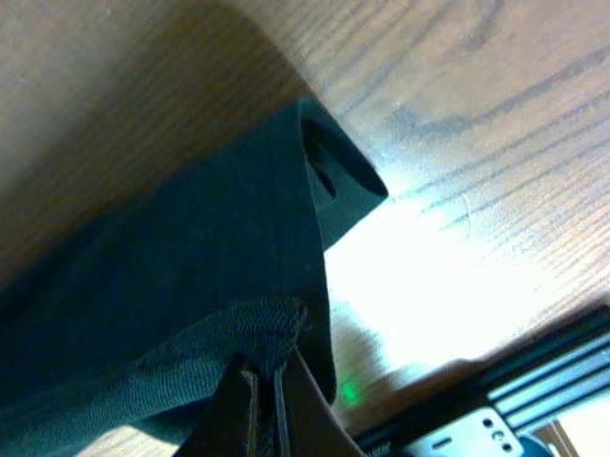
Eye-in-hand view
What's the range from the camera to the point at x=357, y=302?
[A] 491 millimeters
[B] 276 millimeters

B

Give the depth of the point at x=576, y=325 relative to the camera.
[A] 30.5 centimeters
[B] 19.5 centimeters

A

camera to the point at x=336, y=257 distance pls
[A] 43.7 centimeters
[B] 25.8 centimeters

B

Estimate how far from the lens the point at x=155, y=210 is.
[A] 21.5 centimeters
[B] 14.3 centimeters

A

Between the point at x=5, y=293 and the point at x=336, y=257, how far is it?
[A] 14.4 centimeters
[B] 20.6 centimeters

B

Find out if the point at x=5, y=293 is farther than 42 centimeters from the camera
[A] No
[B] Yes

A

